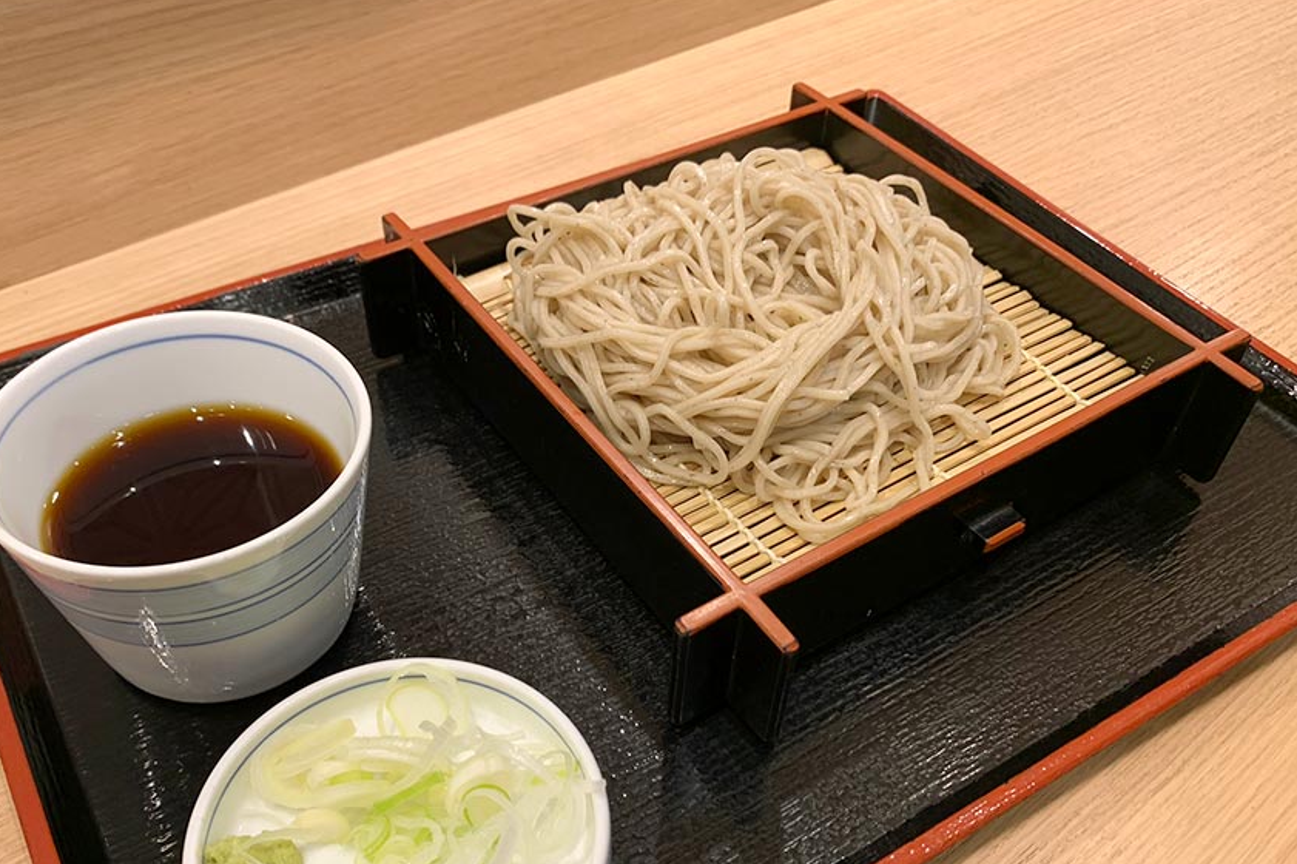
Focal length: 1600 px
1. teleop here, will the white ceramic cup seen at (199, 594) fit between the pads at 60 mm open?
no
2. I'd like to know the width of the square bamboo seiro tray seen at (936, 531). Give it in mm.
193 mm
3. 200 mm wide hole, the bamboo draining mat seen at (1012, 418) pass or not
yes
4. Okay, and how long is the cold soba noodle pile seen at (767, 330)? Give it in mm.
139 mm
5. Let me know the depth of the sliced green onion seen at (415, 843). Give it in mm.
349 mm
